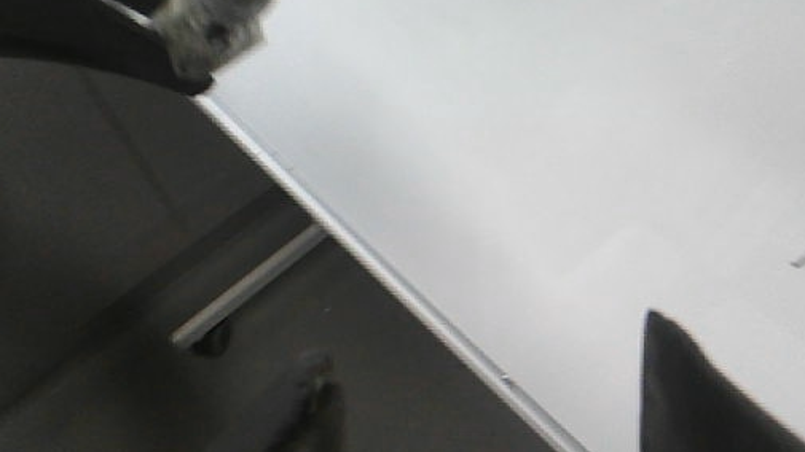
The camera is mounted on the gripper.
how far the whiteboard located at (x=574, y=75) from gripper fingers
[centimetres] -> Approximately 32.6 cm.
